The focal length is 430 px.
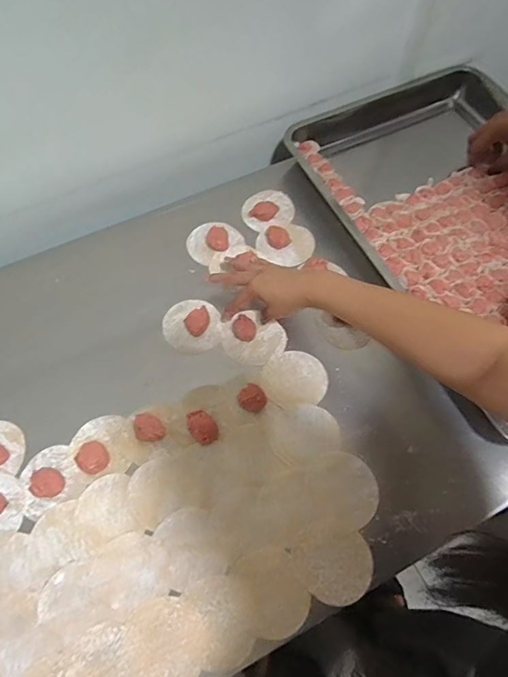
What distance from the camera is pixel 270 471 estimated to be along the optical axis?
0.515 m

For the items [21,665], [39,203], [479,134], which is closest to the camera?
[21,665]

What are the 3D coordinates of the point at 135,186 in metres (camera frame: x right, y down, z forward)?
(-0.231, -0.296, 0.839)

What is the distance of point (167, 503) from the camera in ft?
1.637

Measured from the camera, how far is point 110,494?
507mm

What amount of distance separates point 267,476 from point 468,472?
0.785 ft

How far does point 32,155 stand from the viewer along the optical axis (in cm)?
81.3

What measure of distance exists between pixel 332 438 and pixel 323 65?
2.140ft

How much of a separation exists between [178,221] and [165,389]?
34.7 cm

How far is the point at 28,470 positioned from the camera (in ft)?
1.701

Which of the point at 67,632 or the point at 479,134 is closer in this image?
the point at 67,632

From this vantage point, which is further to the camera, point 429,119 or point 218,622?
point 429,119

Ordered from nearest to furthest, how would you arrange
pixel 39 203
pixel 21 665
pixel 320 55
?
pixel 21 665
pixel 320 55
pixel 39 203

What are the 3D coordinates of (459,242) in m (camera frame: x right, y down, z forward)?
(0.299, -0.139, 0.624)

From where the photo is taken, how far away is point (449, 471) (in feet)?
1.683

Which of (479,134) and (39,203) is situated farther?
(39,203)

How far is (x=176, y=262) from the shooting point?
2.831 feet

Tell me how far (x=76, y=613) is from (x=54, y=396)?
0.466 meters

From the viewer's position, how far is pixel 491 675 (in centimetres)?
20.1

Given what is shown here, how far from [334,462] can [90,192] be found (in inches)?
27.24

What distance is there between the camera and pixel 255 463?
51.8 cm

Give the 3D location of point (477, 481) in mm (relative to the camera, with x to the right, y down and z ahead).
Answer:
(263, 169, 505)

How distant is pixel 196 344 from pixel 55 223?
48.9 cm
